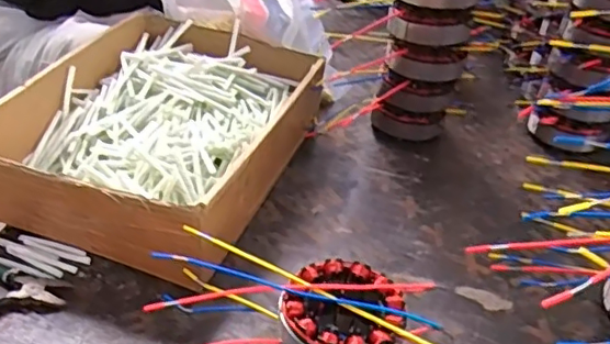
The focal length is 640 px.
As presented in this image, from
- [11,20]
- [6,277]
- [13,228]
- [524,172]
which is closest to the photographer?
[6,277]

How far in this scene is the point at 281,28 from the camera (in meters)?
0.772

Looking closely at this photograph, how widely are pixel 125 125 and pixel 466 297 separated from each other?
14.24 inches

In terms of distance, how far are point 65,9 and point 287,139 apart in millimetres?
509

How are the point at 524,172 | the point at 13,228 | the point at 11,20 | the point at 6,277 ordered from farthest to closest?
the point at 11,20
the point at 524,172
the point at 13,228
the point at 6,277

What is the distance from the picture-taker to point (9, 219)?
552mm

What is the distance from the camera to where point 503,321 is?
1.767 feet

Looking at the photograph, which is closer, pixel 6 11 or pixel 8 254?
pixel 8 254

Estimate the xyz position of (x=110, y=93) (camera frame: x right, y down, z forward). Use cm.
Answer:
(-20.8, -8.3, 67.1)

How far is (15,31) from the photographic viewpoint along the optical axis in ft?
3.195

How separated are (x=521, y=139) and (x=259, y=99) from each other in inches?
12.52

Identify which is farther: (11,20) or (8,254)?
(11,20)

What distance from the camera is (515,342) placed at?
1.710 feet

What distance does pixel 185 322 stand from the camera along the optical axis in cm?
49.9

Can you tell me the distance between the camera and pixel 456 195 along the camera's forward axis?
26.72 inches

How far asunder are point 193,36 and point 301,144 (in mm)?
183

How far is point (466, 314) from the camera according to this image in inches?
21.26

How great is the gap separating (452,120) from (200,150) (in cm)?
34.8

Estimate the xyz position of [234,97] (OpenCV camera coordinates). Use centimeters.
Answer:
(-7.7, -8.1, 69.4)

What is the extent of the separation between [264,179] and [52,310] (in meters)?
0.228

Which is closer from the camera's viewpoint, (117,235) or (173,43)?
(117,235)

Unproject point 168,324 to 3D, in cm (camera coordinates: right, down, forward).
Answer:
(-10.9, 12.2, 49.8)

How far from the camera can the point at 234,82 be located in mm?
709
